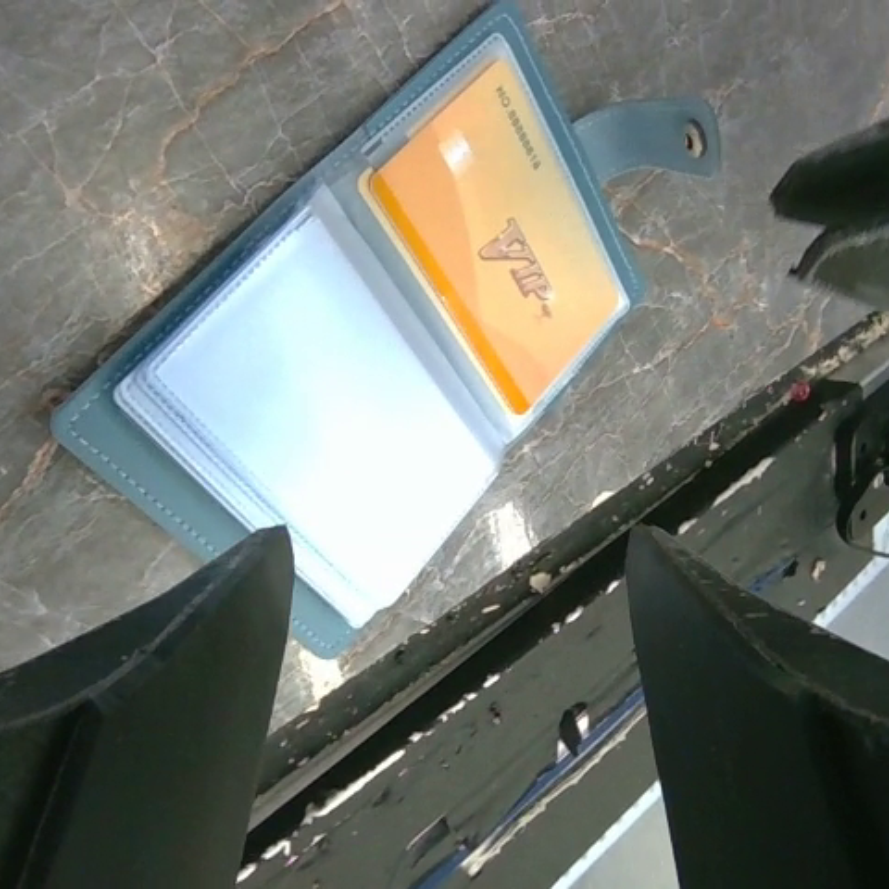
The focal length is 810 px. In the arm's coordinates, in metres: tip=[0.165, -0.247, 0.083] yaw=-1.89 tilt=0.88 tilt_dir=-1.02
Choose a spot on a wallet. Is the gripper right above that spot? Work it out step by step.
Wallet: at (315, 402)
Spot straight below the gripper: (303, 473)
Gap right in the picture ≈ 0.004 m
Gap up in the picture ≈ 0.017 m
Picture right, in the arm's axes = (cos(yaw), sin(yaw)) = (cos(-1.89), sin(-1.89)) = (-0.314, -0.949)
Picture up, in the arm's axes = (-sin(yaw), cos(yaw)) = (0.949, -0.314)
Move = gap right * picture right + gap up * picture up = 0.004 * (-0.314, -0.949) + 0.017 * (0.949, -0.314) = (0.015, -0.009) m
New position = tip + move = (0.165, -0.247) + (0.015, -0.009) = (0.180, -0.256) m
Length of the move = sqrt(0.015^2 + (-0.009)^2) = 0.017 m
Lined up (within 0.02 m)? 0.017 < 0.02, so yes
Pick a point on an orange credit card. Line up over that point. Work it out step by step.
Orange credit card: at (475, 199)
Spot straight below the gripper: (303, 473)
Gap right in the picture ≈ 0.054 m
Gap up in the picture ≈ 0.065 m
Picture right, in the arm's axes = (cos(yaw), sin(yaw)) = (cos(-1.89), sin(-1.89)) = (-0.314, -0.949)
Picture up, in the arm's axes = (-sin(yaw), cos(yaw)) = (0.949, -0.314)
Move = gap right * picture right + gap up * picture up = 0.054 * (-0.314, -0.949) + 0.065 * (0.949, -0.314) = (0.045, -0.072) m
New position = tip + move = (0.165, -0.247) + (0.045, -0.072) = (0.210, -0.319) m
Length of the move = sqrt(0.045^2 + (-0.072)^2) = 0.085 m
Lined up before the move (within 0.02 m)? 0.085 >= 0.02, so no
